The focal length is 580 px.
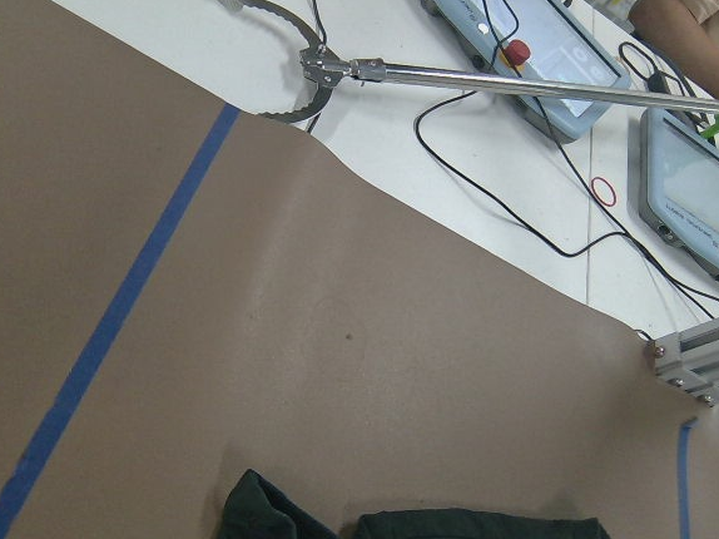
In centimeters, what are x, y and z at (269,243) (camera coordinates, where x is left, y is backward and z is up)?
(5.3, -34.6, 1.5)

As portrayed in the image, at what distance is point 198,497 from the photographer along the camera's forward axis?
0.876 feet

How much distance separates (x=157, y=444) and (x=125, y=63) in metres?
0.229

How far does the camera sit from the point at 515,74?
702 millimetres

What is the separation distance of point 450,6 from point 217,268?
528 mm

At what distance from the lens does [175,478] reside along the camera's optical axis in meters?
0.266

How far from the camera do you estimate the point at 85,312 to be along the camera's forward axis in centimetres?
27.9

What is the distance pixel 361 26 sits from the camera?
0.653 m

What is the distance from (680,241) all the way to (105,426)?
2.324ft

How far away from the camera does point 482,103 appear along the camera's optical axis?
69.7cm

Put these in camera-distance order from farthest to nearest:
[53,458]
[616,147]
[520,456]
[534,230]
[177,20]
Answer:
[616,147] → [534,230] → [177,20] → [520,456] → [53,458]

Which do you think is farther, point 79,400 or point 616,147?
point 616,147

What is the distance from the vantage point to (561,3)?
893 mm

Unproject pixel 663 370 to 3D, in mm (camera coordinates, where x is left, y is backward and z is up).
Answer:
(-233, -450, -77)

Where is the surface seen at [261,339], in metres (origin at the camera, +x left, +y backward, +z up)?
(0.054, -0.317, -0.038)

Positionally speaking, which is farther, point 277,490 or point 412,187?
point 412,187

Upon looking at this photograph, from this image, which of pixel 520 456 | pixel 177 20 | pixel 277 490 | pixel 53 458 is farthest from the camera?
pixel 177 20

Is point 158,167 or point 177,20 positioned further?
point 177,20

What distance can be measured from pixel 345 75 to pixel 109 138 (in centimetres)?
29.5

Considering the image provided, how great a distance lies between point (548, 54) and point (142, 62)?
0.570m

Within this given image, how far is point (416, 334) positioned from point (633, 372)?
0.635ft

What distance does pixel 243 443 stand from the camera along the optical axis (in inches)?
11.32

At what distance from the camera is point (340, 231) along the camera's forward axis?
37.5 cm
